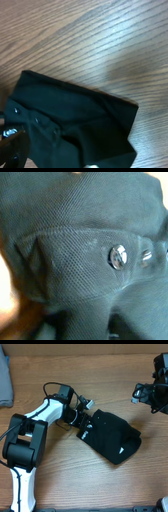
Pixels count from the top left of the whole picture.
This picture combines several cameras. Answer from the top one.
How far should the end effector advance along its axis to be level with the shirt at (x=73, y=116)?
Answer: Estimated 16.1 cm.
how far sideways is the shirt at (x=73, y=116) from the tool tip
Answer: 5.1 cm to the left, more or less.
